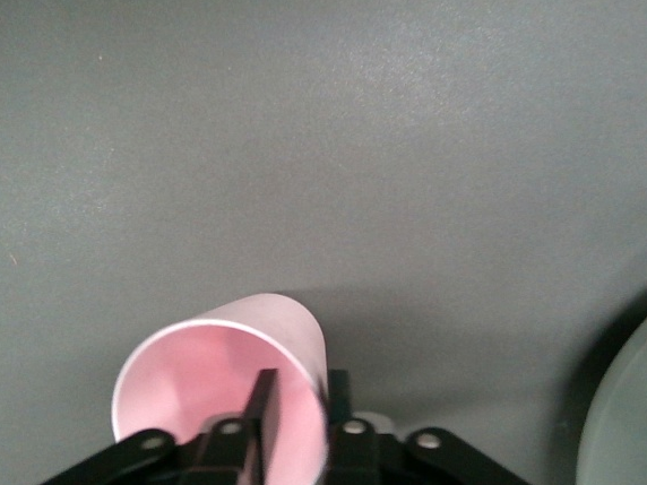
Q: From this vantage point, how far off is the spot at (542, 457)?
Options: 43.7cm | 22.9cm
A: 22.9cm
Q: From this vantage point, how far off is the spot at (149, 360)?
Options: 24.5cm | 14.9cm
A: 14.9cm
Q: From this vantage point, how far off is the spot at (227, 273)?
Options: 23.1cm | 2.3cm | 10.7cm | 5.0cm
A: 23.1cm
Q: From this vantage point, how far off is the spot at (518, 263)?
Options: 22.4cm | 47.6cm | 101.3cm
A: 22.4cm
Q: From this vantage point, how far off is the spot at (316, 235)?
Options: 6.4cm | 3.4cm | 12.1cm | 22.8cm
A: 22.8cm
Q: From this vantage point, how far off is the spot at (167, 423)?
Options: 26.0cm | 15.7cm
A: 15.7cm
